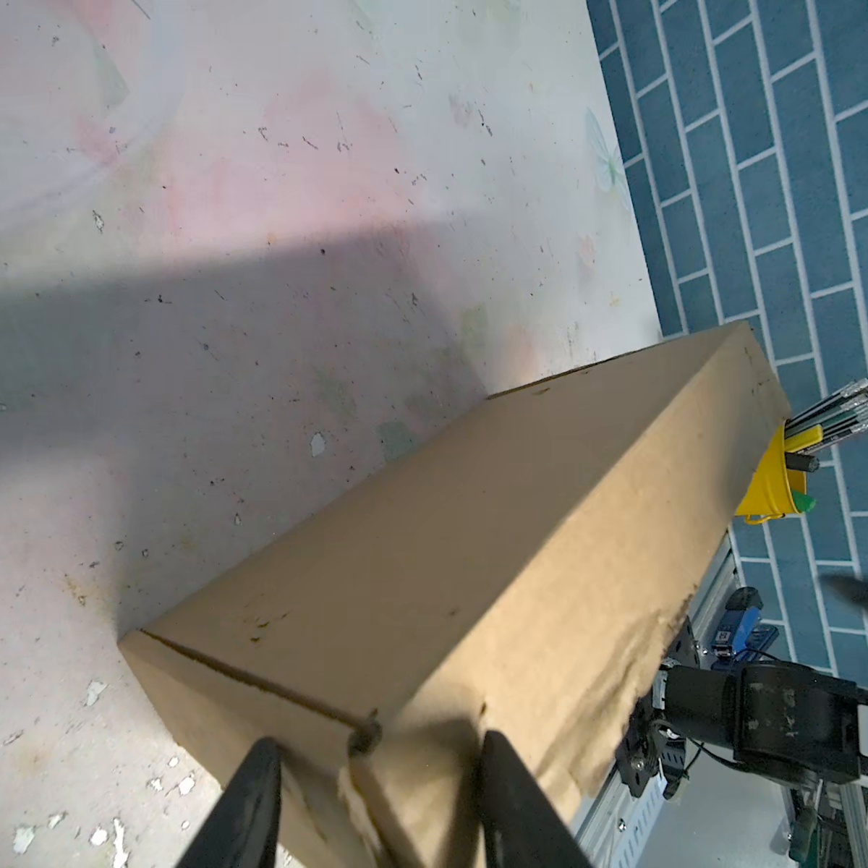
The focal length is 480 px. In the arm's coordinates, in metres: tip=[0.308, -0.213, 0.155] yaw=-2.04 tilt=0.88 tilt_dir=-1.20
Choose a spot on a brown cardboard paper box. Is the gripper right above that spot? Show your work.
Brown cardboard paper box: pixel (473, 601)
Where the gripper would land: (370, 756)
Offset right in the image ≈ 0.021 m
Offset up in the image ≈ 0.027 m
Image right, in the arm's axes = (cos(yaw), sin(yaw)) = (cos(-2.04), sin(-2.04)) = (-0.452, -0.892)
Image up, in the arm's axes = (-sin(yaw), cos(yaw)) = (0.892, -0.452)
Move = offset right · image right + offset up · image up = 0.021 · (-0.452, -0.892) + 0.027 · (0.892, -0.452) = (0.015, -0.031) m
Goal = tip + move = (0.308, -0.213) + (0.015, -0.031) = (0.323, -0.244) m
Distance to move = √(0.015² + (-0.031)²) = 0.034 m
Lined up (within 0.02 m)? 0.034 ≥ 0.02, so no
